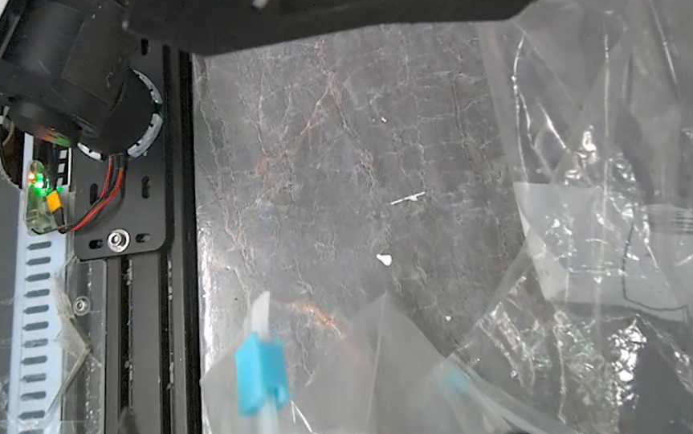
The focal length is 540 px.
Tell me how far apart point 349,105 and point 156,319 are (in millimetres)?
202

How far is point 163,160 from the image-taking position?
0.40m

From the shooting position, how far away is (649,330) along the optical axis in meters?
0.37

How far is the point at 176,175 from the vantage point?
15.84 inches

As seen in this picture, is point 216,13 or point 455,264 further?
point 455,264

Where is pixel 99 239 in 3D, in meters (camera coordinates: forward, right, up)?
(0.392, -0.182, -0.014)

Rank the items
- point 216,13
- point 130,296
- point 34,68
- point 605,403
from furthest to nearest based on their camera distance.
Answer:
point 130,296, point 605,403, point 34,68, point 216,13

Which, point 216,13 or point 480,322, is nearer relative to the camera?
point 216,13

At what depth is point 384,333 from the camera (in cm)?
37.9

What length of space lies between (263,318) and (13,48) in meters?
0.22

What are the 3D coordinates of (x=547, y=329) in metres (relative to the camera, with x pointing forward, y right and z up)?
(0.371, 0.131, -0.067)

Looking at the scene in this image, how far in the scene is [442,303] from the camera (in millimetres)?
380

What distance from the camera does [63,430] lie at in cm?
37.6

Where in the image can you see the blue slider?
(262, 371)

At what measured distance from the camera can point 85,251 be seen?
38.8 centimetres

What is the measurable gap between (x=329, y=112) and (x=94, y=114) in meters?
0.17

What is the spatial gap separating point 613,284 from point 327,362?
19.7 centimetres

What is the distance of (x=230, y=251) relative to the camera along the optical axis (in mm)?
394
